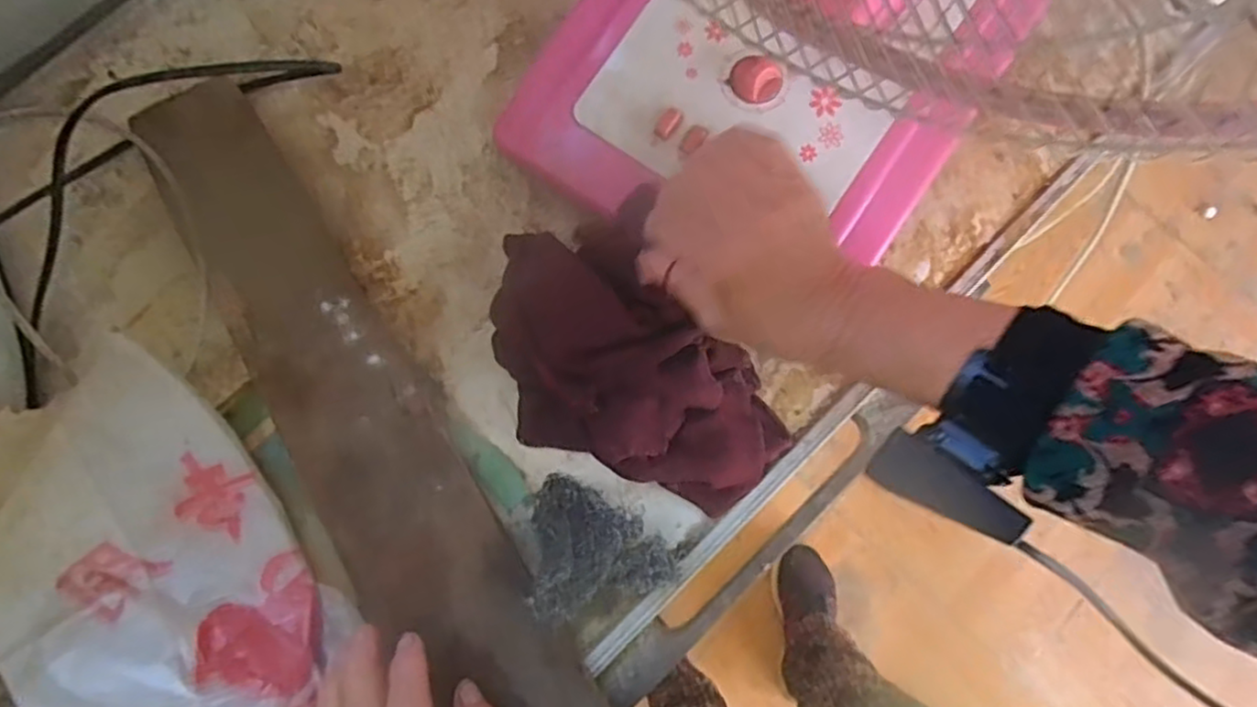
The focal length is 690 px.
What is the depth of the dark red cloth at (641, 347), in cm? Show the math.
Endpoints: (580, 232), (724, 514)
Physical size ≈ 18.4 cm
Size in pixels = √((724 − 580)² + (514 − 232)²) = 317 px
Depth = focal length × physical size / size in pixels = 690 × 18.4 / 317 = 40.1 cm
